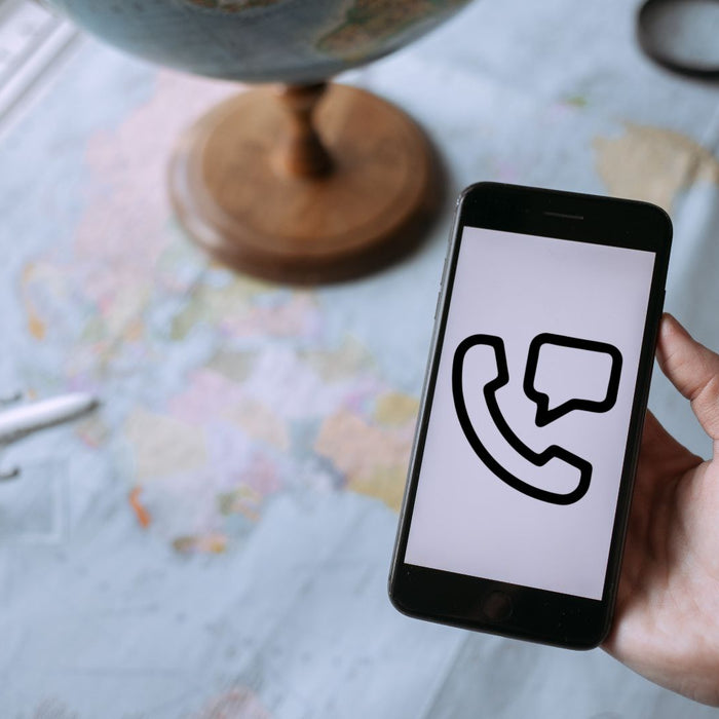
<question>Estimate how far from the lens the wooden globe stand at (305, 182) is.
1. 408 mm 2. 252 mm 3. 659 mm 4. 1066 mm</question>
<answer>3</answer>
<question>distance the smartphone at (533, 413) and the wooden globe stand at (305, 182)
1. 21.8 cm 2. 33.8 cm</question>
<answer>1</answer>
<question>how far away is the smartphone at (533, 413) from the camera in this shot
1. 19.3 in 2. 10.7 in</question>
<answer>1</answer>
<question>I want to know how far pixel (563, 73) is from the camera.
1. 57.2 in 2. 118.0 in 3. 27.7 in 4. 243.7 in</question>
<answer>3</answer>
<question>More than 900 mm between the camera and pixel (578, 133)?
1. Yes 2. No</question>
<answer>2</answer>
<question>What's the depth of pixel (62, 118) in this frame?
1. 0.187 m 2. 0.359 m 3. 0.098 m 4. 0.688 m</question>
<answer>4</answer>
